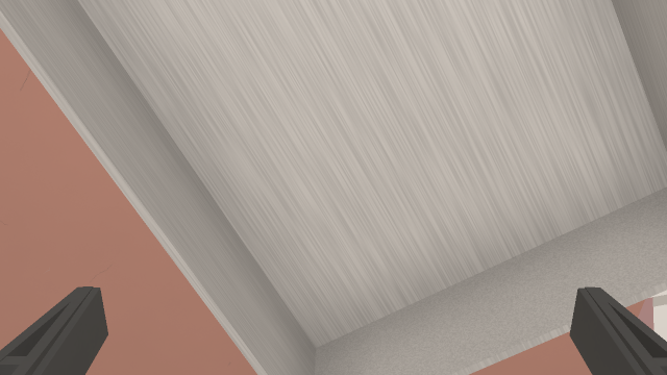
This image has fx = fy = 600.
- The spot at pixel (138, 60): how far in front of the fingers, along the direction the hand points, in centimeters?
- Close to 18.0 cm.
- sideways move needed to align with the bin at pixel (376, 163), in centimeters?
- For the bin at pixel (376, 163): 1.8 cm right.
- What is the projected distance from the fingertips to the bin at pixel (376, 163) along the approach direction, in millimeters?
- About 180 mm along the axis.
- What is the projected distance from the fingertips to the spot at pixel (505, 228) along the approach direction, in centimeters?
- About 18.0 cm, forward only.
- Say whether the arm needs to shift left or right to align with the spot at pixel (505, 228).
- right
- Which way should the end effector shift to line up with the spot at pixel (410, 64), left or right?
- Looks like right.
